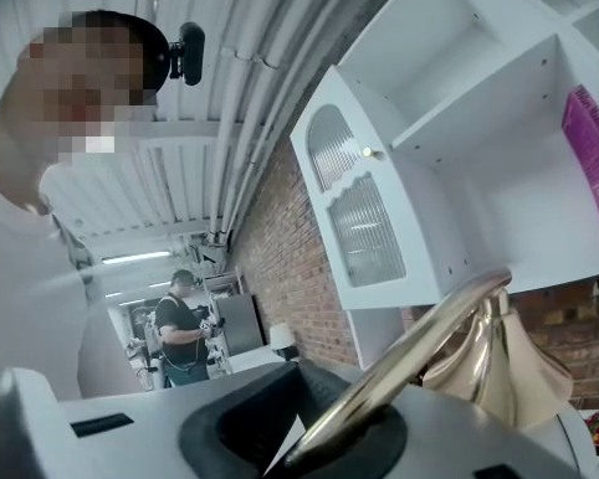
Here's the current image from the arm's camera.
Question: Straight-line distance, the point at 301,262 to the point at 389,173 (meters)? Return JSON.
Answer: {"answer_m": 1.07}

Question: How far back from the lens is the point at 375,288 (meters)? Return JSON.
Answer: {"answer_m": 0.41}

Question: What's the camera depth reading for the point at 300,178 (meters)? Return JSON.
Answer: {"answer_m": 1.27}

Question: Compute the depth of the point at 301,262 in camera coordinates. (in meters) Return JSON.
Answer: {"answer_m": 1.37}

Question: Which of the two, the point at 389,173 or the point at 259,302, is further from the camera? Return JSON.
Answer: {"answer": "point at 259,302"}

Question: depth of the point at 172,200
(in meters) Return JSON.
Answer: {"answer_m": 2.37}

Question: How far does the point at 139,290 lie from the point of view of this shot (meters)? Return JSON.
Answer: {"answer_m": 2.86}

